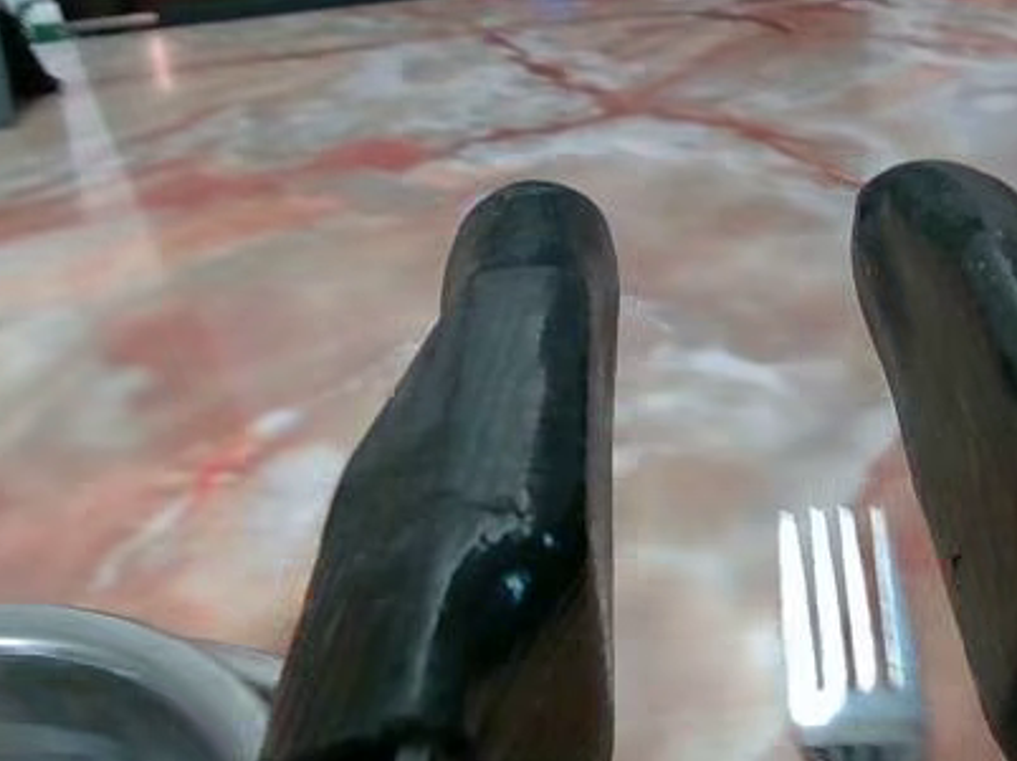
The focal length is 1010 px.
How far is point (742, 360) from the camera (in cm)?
28.5
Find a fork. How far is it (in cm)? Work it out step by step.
Location: (853, 673)
Edge pixels: (788, 674), (917, 665)
Span in the image = sqrt((917 - 788)^2 + (674 - 665)^2) = 129 px
Real span ≈ 2.4 cm
Distance from the camera = focal length * real span / span in the image = 1010 * 2.4 / 129 = 18.8 cm
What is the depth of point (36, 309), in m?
0.363
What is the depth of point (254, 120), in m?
0.548
